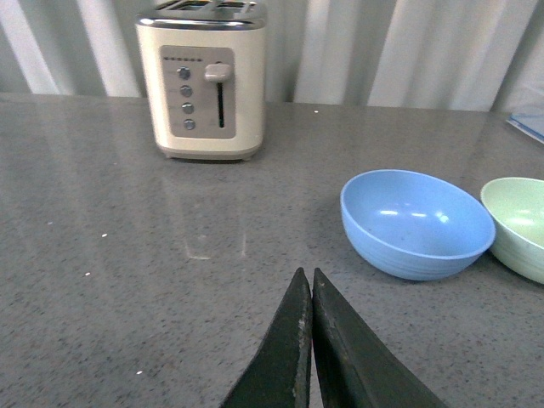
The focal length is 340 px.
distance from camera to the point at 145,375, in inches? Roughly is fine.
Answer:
9 inches
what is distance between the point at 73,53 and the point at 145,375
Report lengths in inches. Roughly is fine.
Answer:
27 inches
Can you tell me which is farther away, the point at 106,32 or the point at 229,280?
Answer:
the point at 106,32
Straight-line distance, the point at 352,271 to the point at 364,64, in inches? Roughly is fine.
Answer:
20 inches
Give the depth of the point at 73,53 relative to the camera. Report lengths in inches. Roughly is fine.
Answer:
26 inches
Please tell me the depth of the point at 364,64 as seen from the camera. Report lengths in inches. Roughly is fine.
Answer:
27 inches
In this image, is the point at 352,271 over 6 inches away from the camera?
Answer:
yes
